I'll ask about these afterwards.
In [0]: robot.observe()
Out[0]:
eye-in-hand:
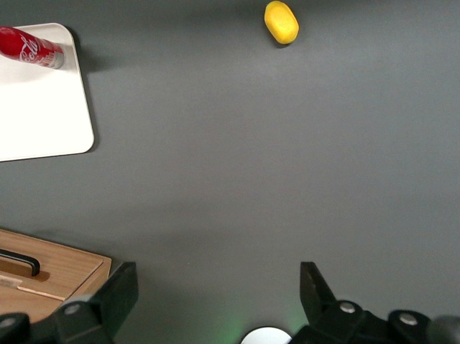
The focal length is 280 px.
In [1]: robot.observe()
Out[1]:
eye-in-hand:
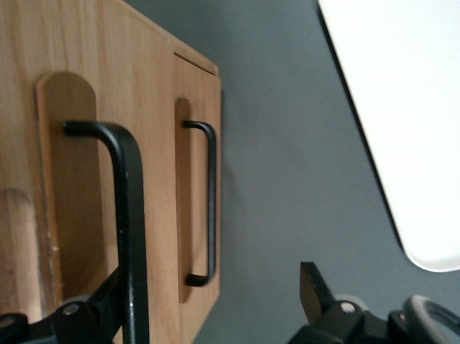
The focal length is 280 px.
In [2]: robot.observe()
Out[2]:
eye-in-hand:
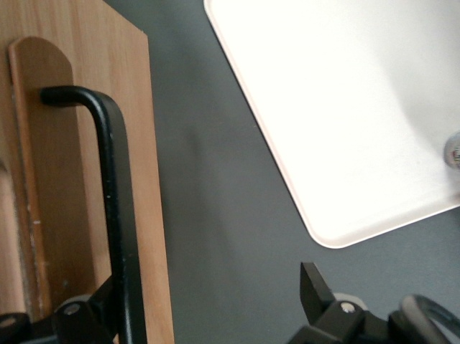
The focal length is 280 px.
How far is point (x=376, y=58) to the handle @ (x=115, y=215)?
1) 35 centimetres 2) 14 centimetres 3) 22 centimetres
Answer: 1) 35 centimetres
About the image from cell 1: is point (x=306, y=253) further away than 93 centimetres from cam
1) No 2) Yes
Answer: 1) No
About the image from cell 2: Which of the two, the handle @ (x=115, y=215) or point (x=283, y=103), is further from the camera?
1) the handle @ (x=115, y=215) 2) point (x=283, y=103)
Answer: 2) point (x=283, y=103)
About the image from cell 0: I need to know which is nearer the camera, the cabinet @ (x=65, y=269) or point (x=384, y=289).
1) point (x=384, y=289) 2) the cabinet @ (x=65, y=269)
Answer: 2) the cabinet @ (x=65, y=269)
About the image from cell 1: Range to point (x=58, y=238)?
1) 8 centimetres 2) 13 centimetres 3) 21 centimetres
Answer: 2) 13 centimetres
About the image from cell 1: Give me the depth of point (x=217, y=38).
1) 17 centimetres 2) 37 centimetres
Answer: 2) 37 centimetres
